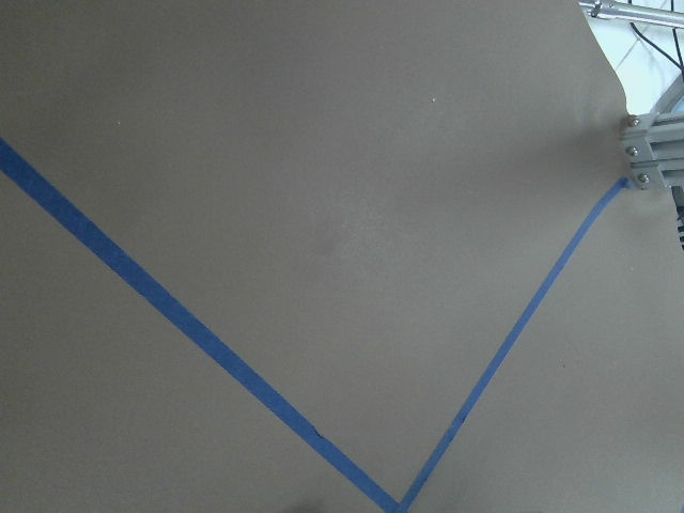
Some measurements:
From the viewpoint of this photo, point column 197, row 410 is 275 millimeters away.
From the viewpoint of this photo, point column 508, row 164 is 386 millimeters away.
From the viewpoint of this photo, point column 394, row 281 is 338 millimeters away.
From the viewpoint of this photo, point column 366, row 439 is 335 millimeters away.
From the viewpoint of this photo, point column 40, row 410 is 236 millimeters away.
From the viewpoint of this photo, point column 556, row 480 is 448 millimeters away.
